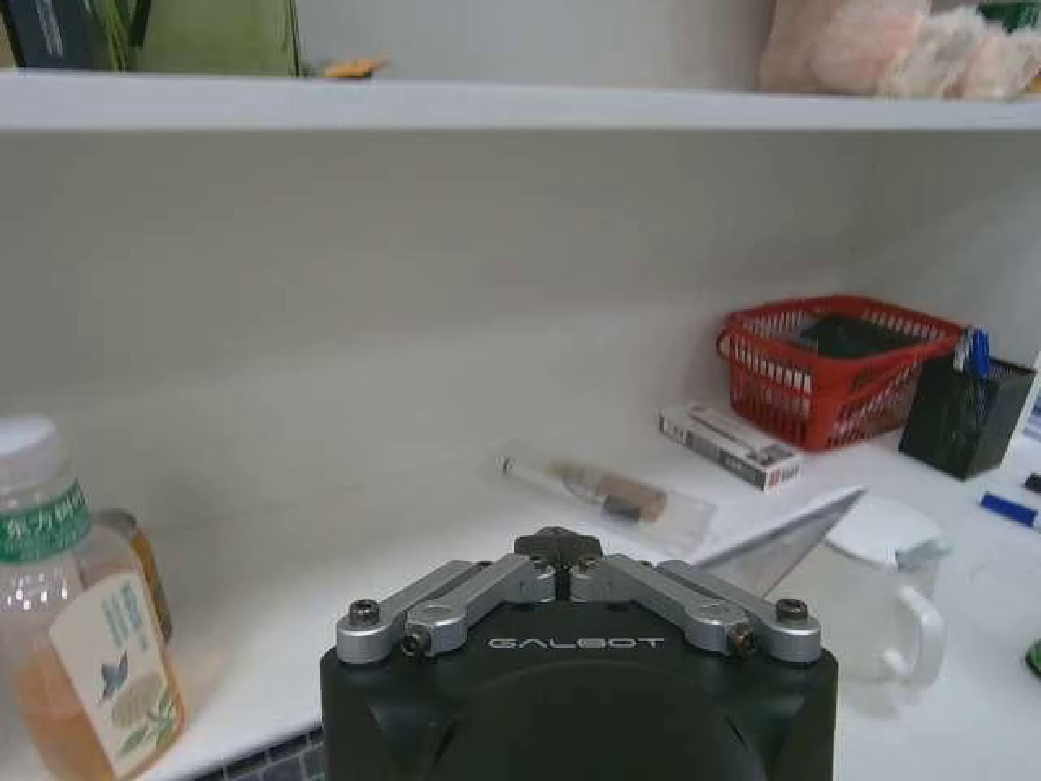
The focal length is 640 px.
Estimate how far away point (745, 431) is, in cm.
68.6
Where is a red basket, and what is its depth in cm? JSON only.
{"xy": [818, 402], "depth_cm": 64.9}
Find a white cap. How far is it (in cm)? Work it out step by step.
Pixel: (34, 456)
Edge pixels: (34, 415), (34, 485)
Span in the image = 485 - 415 = 70 px
Physical span ~ 3.3 cm
Distance from the camera = focal length * physical span / span in the image = 640 * 3.3 / 70 = 30.2 cm
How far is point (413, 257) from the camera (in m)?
0.556
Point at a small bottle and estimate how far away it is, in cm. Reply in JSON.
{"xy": [85, 659], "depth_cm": 30.6}
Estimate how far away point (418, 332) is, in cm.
58.5
